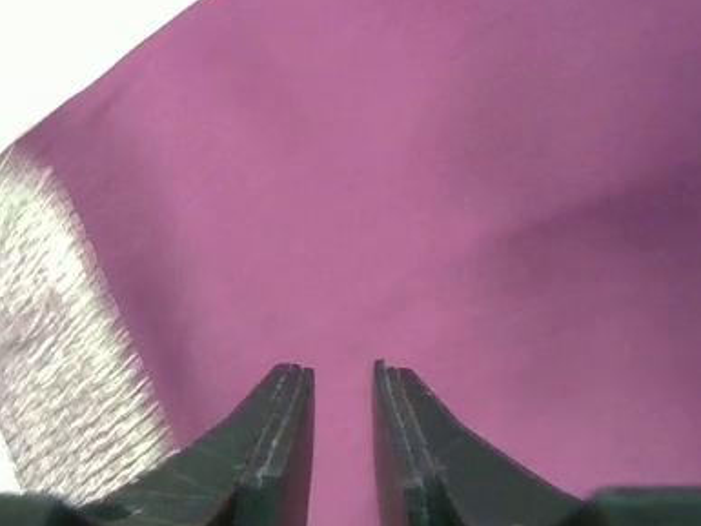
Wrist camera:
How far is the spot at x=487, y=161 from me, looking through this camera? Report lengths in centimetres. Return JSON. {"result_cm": 17.9}
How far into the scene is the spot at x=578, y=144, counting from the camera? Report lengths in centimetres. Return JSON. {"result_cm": 16.7}
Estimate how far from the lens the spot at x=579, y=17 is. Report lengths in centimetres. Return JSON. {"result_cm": 15.9}
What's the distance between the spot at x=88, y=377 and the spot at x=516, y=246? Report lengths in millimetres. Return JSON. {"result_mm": 186}
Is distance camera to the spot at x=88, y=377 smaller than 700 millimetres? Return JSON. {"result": true}
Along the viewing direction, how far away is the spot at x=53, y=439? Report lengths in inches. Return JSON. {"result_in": 12.2}
